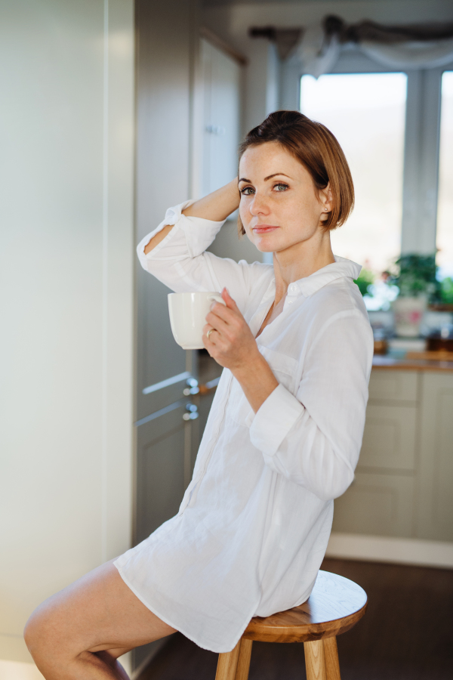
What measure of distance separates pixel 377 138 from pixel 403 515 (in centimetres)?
205

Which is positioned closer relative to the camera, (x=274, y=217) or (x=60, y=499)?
(x=274, y=217)

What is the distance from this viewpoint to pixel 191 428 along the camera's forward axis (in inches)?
87.0

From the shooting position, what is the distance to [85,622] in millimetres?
1117

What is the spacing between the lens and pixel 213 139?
9.56 ft

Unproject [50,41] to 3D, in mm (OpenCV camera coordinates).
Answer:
(-463, -786, 1704)

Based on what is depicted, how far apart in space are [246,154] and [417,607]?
1.99 m

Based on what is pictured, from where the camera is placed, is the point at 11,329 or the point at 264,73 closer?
the point at 11,329

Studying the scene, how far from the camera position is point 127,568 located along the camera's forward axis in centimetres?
114

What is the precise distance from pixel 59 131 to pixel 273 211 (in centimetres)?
85

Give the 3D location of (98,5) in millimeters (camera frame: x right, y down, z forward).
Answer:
(-331, -865, 1673)

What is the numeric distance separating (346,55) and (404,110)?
45 centimetres

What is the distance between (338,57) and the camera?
3.61 metres

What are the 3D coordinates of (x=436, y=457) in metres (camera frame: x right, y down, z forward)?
(0.92, 0.52, 2.84)

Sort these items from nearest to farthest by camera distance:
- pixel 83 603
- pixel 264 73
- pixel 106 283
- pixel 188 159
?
pixel 83 603 → pixel 106 283 → pixel 188 159 → pixel 264 73

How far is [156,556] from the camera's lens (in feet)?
3.74

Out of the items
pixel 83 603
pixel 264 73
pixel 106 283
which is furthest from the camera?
pixel 264 73

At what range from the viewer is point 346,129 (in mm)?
3674

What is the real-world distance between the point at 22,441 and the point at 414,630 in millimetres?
1524

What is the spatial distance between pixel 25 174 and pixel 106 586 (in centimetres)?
113

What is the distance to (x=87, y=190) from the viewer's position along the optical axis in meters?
1.71

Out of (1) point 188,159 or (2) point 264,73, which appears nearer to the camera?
(1) point 188,159

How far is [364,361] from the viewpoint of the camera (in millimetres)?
980
